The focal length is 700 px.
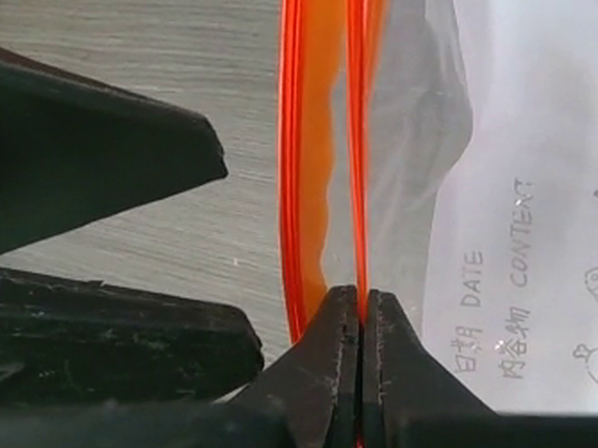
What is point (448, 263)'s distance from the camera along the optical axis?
0.317 meters

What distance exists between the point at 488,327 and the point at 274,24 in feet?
0.612

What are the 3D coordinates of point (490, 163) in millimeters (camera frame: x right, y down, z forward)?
(84, -27, 302)

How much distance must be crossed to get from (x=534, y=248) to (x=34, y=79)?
0.717 ft

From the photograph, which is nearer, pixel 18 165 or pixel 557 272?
pixel 18 165

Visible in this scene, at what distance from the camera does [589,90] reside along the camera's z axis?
0.282m

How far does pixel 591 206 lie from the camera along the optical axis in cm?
28.5

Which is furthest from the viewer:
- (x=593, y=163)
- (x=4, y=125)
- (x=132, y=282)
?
(x=132, y=282)

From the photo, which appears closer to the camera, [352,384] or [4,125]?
[352,384]

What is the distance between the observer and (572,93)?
0.284 m

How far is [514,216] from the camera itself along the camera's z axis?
0.299 metres

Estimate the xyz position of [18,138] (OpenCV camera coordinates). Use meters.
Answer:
(-0.059, -0.018, 0.154)

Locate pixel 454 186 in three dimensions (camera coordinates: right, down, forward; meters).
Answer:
(0.071, -0.017, 0.312)

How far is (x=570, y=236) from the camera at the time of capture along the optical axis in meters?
0.289

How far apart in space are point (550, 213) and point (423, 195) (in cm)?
5.9

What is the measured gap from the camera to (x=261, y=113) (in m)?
0.373

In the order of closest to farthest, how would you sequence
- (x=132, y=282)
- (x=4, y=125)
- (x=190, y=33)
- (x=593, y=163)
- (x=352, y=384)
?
(x=352, y=384)
(x=4, y=125)
(x=593, y=163)
(x=190, y=33)
(x=132, y=282)

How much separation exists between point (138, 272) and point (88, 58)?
13.1 cm

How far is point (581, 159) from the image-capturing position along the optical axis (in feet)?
0.934

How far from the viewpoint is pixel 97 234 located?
1.456 ft

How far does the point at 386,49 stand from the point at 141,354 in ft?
0.809

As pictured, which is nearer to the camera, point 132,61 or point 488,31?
point 488,31

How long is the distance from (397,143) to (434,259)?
0.057 m
